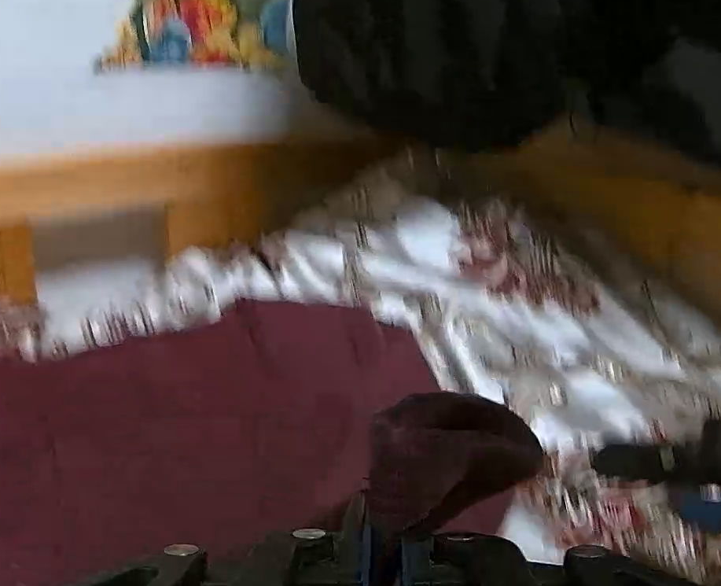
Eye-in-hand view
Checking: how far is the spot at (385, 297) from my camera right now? Approximately 49.0 cm.
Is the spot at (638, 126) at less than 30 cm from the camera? No.
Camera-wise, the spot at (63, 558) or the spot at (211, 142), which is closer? The spot at (63, 558).
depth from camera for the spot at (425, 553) Approximately 10.2 cm.
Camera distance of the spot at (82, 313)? Approximately 49.2 cm.
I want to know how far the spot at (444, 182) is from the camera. Approximately 58.1 cm.
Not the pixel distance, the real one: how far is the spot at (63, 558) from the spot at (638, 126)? Approximately 56.9 cm.
